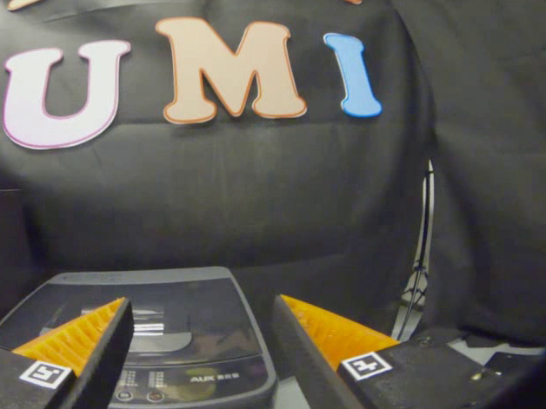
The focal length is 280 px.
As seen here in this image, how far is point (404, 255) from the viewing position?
0.73 metres

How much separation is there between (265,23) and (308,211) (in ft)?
1.74

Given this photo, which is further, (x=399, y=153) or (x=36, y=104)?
(x=399, y=153)

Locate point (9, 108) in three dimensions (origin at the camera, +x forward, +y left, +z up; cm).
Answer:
(37.9, 54.8, 23.7)

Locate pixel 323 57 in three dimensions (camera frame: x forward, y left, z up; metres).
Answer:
(0.621, -0.149, 0.411)

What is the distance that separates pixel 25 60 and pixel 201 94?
44.3cm

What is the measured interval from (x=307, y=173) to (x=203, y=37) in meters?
0.42

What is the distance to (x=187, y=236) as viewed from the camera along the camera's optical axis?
54.5 centimetres

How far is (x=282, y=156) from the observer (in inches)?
23.24

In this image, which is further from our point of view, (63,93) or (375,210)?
(375,210)

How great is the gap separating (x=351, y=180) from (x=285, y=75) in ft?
1.00

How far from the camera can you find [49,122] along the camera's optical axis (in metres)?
0.42

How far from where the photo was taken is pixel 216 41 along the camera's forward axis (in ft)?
1.73

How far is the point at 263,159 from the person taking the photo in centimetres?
57.9

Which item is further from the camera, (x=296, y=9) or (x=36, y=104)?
(x=296, y=9)

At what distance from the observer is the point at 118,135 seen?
0.48 m

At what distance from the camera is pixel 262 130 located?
57.8cm

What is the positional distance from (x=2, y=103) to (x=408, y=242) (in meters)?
1.08

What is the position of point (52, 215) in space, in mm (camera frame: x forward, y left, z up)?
(445, 433, -34)

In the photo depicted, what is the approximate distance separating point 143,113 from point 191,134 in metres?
0.11

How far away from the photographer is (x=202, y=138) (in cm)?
54.0
